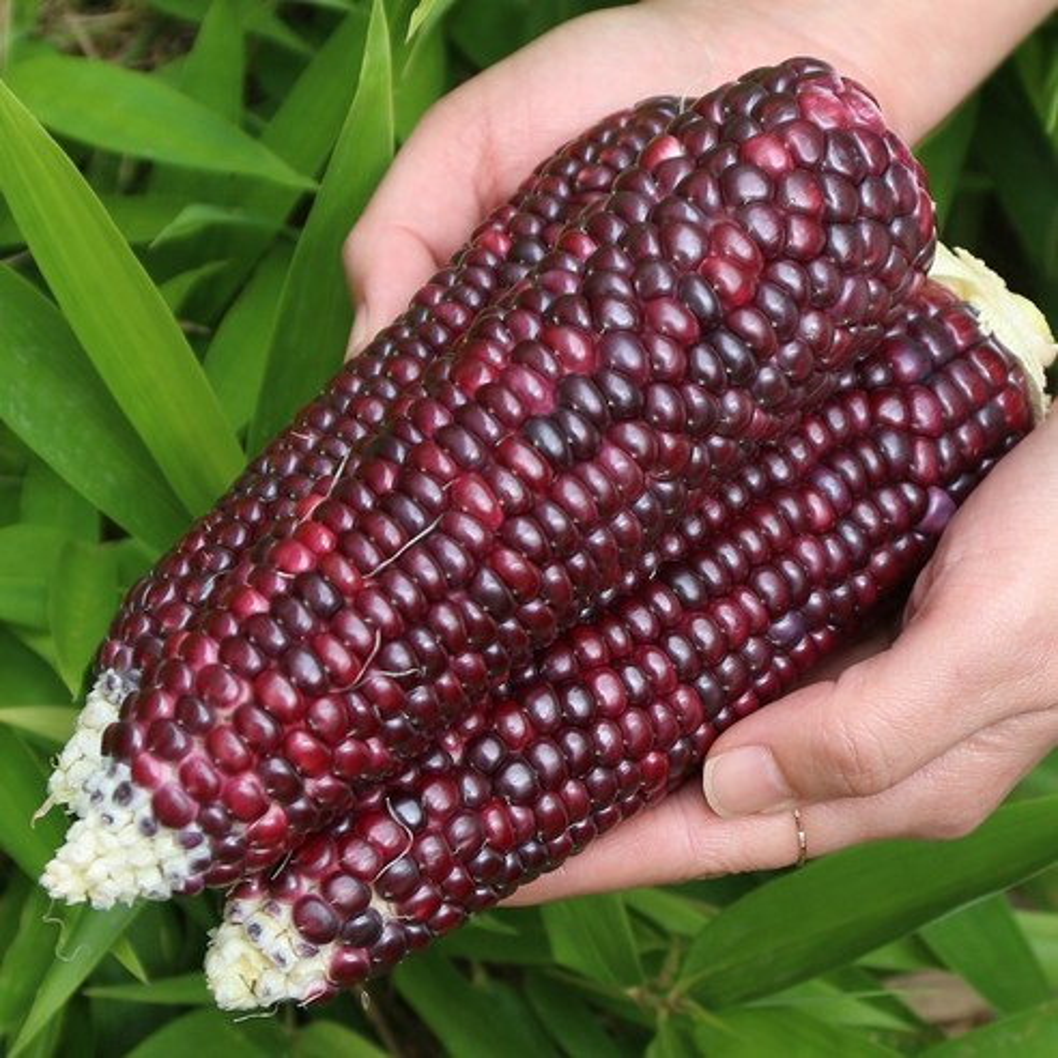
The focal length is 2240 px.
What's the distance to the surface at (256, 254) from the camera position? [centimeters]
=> 49.1 cm
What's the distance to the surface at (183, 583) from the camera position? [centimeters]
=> 36.8 cm
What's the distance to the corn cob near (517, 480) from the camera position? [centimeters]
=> 35.5 cm
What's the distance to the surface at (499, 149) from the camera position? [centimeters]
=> 46.7 cm
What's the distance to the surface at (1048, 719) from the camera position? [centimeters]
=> 43.3 cm
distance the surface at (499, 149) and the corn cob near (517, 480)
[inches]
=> 5.2 in
